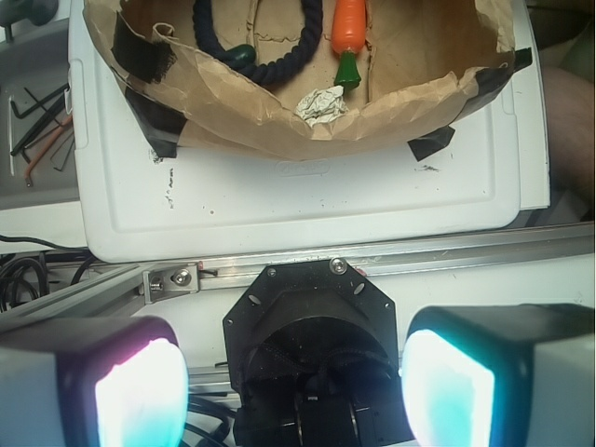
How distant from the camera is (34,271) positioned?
11.96 inches

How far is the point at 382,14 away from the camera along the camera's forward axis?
0.253 m

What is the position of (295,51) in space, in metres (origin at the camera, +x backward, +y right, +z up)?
(-0.259, 0.011, 0.152)

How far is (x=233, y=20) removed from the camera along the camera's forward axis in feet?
0.864

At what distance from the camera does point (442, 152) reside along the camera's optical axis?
0.286 meters

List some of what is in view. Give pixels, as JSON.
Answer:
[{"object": "green toy", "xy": [241, 57]}, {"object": "paper bag", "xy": [280, 112]}, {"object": "aluminium rail", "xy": [447, 250]}, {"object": "blue rope", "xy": [263, 49]}]

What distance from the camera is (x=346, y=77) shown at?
25.2 centimetres

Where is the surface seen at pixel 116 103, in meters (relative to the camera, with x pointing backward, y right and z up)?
(-0.289, -0.161, 0.120)

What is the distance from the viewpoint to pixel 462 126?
0.287m

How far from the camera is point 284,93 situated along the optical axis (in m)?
0.266

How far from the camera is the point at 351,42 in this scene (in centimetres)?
24.7
